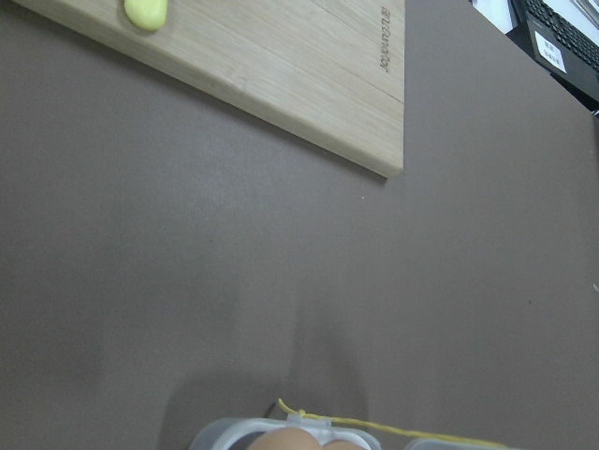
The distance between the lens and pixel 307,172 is 30.5 cm.
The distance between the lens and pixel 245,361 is 24.1 cm.
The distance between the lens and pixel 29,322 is 19.1 cm.
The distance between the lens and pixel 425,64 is 42.9 cm.
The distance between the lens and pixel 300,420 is 21.7 cm.
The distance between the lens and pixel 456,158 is 41.4 cm.
